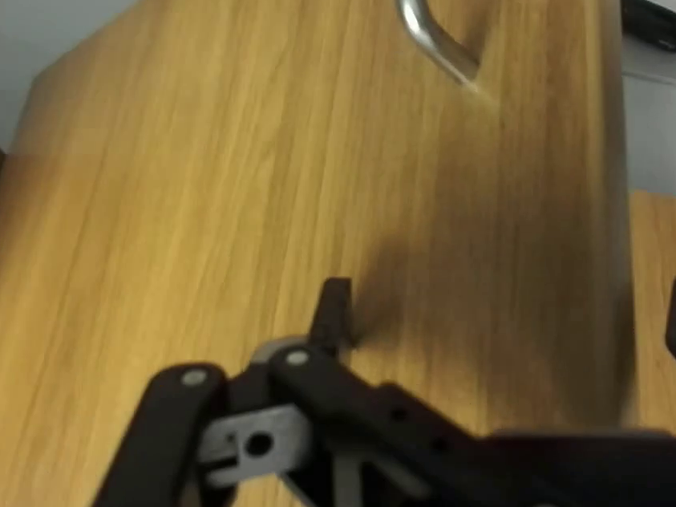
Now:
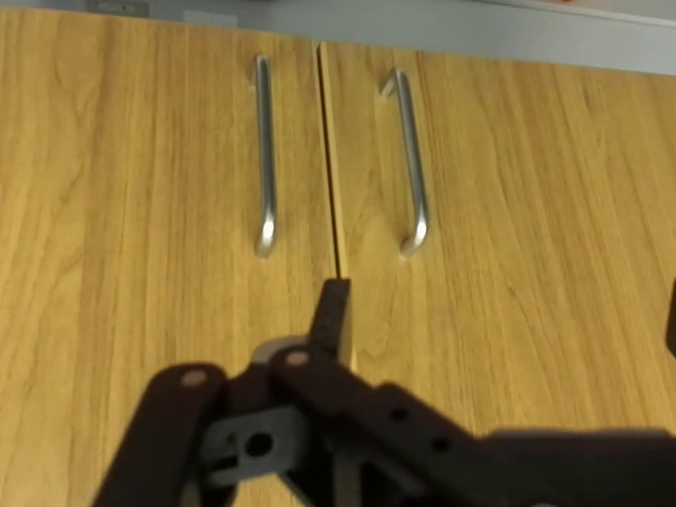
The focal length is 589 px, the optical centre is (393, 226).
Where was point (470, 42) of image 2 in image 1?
[629, 115]
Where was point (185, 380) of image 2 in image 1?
on the gripper
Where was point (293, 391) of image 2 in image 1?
on the gripper
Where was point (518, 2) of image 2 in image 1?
out of view
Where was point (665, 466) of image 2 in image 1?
on the gripper
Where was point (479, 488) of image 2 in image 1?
on the gripper
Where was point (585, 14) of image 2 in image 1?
out of view
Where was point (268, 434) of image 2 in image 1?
on the gripper
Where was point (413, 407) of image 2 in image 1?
on the gripper
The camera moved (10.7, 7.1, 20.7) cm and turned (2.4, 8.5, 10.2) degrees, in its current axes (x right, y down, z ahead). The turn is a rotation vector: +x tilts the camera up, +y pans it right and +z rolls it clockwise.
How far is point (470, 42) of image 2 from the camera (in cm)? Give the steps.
Match in image 1: (629, 115)
Lens distortion: small
Without the rotation = (629, 115) rotated by (-2.4, -8.5, -10.2) degrees = (512, 114)
Shift in y = 114 - 42 = 72 px
Pixels from centre = 114 - 226 = -112 px
Depth = (focal length * move down - pixels from centre * move ahead) / shift = (589 * 7.1 - (-112) * 20.7) / 72 = (4181.9 - (-2318.4)) / 72 = 6500.3 / 72 = 90.3 cm
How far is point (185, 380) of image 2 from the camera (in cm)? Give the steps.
Match in image 1: it moves with the camera, so can't triangulate
Depth by eye ~ 10.6 cm
